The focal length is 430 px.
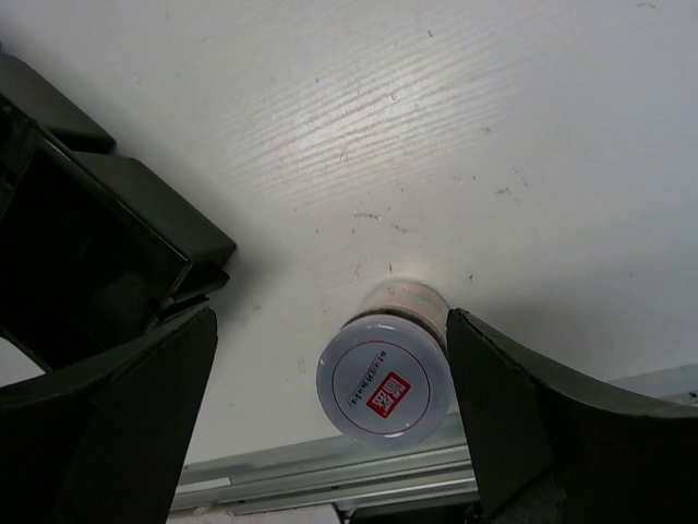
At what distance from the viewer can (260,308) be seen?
303mm

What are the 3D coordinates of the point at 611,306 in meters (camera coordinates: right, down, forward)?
(0.153, 0.022, 0.247)

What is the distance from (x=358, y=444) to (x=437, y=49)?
0.863 ft

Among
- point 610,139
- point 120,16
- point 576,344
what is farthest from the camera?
point 120,16

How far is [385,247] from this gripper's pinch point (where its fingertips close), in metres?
0.132

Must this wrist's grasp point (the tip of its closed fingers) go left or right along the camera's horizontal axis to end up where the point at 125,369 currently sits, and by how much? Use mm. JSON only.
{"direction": "left", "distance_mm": 41}

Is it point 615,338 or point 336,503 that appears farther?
point 336,503

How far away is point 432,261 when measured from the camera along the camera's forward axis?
0.879ft

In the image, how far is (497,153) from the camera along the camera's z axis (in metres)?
0.249

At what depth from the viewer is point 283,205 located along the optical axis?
286mm

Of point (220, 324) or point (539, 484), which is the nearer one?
point (539, 484)

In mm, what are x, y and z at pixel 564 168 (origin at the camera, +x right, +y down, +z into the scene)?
(123, -57, 242)

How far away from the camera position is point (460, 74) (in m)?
0.247

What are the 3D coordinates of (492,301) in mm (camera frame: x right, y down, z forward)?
(88, 20, 263)

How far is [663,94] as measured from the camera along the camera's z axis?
0.225m

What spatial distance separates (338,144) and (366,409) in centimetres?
16.3

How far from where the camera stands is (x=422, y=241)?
10.53 inches

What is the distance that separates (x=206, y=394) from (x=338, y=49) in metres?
0.261

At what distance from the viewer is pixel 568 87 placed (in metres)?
0.235

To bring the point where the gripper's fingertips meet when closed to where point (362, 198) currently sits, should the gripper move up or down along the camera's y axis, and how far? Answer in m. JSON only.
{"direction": "up", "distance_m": 0.061}

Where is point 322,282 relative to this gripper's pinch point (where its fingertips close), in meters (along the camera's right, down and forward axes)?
(-0.012, -0.007, 0.139)

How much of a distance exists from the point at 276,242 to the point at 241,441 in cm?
15.7

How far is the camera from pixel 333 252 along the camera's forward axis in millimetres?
283

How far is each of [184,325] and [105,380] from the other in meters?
0.039

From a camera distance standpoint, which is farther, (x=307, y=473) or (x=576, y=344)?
(x=307, y=473)

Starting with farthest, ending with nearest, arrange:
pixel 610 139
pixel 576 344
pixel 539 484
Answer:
pixel 576 344, pixel 610 139, pixel 539 484

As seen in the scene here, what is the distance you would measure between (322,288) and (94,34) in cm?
24.2
